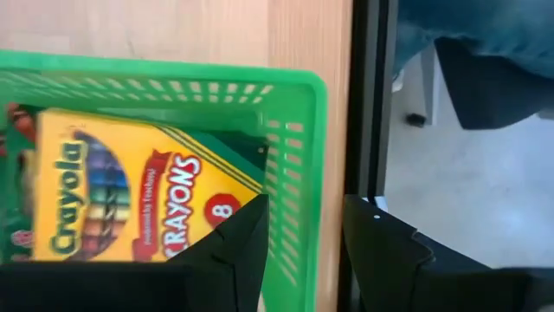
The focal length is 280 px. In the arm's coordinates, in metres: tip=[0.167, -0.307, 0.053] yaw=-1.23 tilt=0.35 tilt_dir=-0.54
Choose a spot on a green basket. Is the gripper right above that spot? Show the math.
Green basket: at (264, 102)
Spot straight below the gripper: (302, 205)
Offset right in the picture ~ -0.008 m
Offset up in the picture ~ 0.042 m
Picture right, in the arm's axes = (cos(yaw), sin(yaw)) = (cos(-1.23), sin(-1.23)) = (0.334, -0.942)
Picture up, in the arm's axes = (-sin(yaw), cos(yaw)) = (0.942, 0.334)
Move = offset right * picture right + offset up * picture up = -0.008 * (0.334, -0.942) + 0.042 * (0.942, 0.334) = (0.037, 0.022) m
Goal = tip + move = (0.167, -0.307) + (0.037, 0.022) = (0.204, -0.285) m
Length of the move = sqrt(0.037**2 + 0.022**2) = 0.043 m
Lined up (within 0.02 m)? 0.043 >= 0.02, so no
